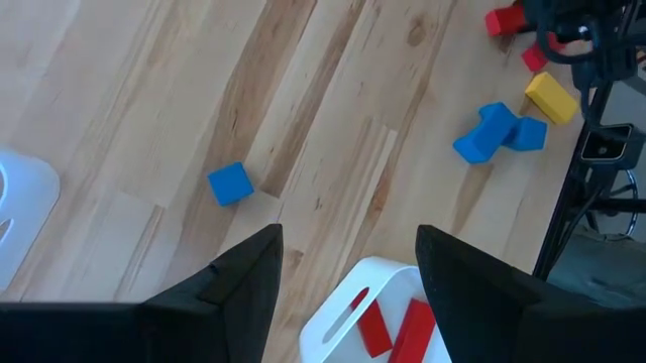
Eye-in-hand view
Would a rightward swipe starting at the blue block @ (229, 182), as seen by the camera, head toward the red block @ (418, 326)?
yes

If a banner gradually covered the image from the bottom up, which of the yellow block @ (557, 104) or the red block @ (418, 326) would be hidden first?
the red block

Interpolating halfway from the red block @ (418, 326) toward the blue block @ (229, 182), is the new point to the left or right of where you started?
left

If rows were numbered upward starting from the bottom edge, which of the red block @ (418, 326) or the yellow block @ (557, 104) would be in a higher-numbered row?
the yellow block

